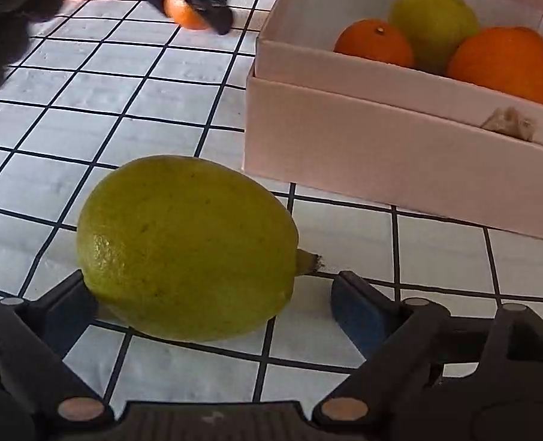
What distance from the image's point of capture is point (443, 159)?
0.571 ft

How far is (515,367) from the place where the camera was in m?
0.07

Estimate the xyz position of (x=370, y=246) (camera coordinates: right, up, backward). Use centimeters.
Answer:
(4.1, -1.1, -18.4)

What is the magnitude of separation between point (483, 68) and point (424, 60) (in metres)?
0.06

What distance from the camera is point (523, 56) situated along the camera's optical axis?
180 mm

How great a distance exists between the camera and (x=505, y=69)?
0.593ft

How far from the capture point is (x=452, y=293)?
17.2cm

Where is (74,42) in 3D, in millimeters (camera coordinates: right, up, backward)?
(-137, 123, -273)

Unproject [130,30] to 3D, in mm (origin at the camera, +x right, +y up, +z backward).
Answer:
(-98, 135, -287)

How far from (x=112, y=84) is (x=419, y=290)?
0.655 feet

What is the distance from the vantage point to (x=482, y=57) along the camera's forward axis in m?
0.19

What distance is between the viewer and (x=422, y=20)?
9.30 inches

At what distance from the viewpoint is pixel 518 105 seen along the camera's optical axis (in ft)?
0.49

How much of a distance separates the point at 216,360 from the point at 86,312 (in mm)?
50

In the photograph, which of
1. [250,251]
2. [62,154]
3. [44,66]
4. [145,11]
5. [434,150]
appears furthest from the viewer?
[145,11]

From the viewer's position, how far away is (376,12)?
0.30 metres

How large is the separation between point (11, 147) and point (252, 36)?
0.18m

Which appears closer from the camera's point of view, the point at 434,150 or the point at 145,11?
the point at 434,150

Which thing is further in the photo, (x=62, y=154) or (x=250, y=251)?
(x=62, y=154)

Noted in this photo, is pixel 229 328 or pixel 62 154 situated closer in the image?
pixel 229 328

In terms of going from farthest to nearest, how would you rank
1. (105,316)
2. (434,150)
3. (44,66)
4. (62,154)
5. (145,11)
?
(145,11) > (44,66) > (62,154) > (434,150) > (105,316)

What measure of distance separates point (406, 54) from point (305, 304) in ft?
0.49

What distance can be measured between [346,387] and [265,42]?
0.13m
